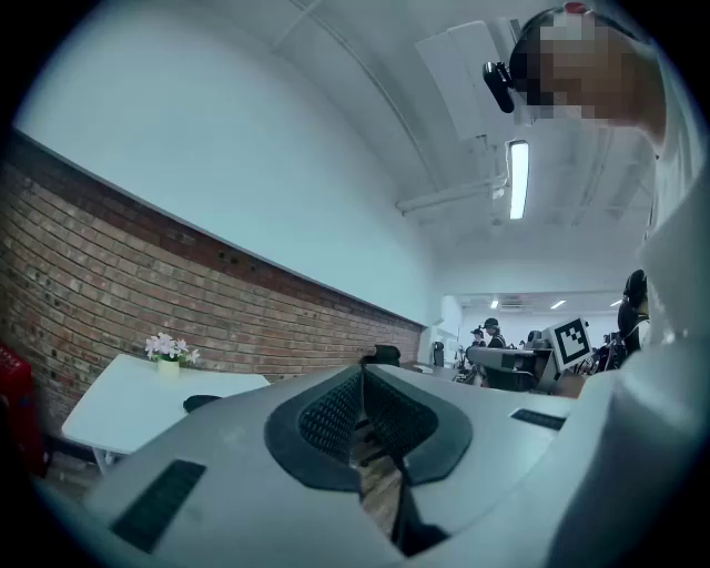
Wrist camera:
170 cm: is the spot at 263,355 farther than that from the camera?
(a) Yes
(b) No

(b) No

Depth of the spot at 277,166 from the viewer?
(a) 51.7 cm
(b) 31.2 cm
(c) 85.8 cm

(c) 85.8 cm

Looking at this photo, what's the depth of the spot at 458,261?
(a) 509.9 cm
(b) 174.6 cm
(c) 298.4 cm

(c) 298.4 cm

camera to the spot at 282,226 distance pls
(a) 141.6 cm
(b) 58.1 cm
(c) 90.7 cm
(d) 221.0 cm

(c) 90.7 cm

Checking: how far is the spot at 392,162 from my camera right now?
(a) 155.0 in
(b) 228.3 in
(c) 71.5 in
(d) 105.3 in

(c) 71.5 in

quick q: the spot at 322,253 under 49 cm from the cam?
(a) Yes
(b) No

(b) No

